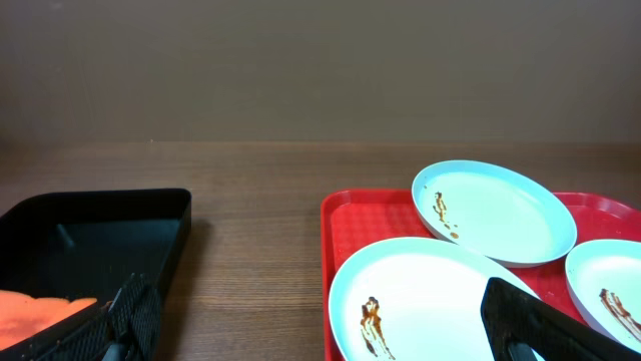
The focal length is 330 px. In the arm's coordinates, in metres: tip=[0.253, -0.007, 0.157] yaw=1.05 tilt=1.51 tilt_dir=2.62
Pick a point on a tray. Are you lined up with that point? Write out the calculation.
Tray: pixel (368, 216)
Spot straight below the gripper: below the image
Error right in the image: about 0.065 m
Error up in the image: about 0.270 m
Image right, in the arm's axes = (cos(yaw), sin(yaw)) = (cos(1.05), sin(1.05)) = (0.498, 0.867)
Image up, in the arm's axes = (-sin(yaw), cos(yaw)) = (-0.867, 0.498)
Move = error right * image right + error up * image up = 0.065 * (0.498, 0.867) + 0.270 * (-0.867, 0.498) = (-0.202, 0.191) m
New position = tip + move = (0.253, -0.007) + (-0.202, 0.191) = (0.051, 0.184) m
Length of the move = sqrt((-0.202)^2 + 0.191^2) = 0.278 m
Lined up (within 0.02 m)? 0.278 >= 0.02, so no
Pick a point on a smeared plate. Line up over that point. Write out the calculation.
Smeared plate: pixel (604, 260)
Spot straight below the gripper: below the image
Error right in the image: about 0.307 m
Error up in the image: about 0.190 m
Image right, in the arm's axes = (cos(yaw), sin(yaw)) = (cos(1.05), sin(1.05)) = (0.498, 0.867)
Image up, in the arm's axes = (-sin(yaw), cos(yaw)) = (-0.867, 0.498)
Move = error right * image right + error up * image up = 0.307 * (0.498, 0.867) + 0.190 * (-0.867, 0.498) = (-0.012, 0.361) m
New position = tip + move = (0.253, -0.007) + (-0.012, 0.361) = (0.241, 0.354) m
Length of the move = sqrt((-0.012)^2 + 0.361^2) = 0.361 m
Lined up before moving (within 0.02 m)? 0.361 >= 0.02, so no
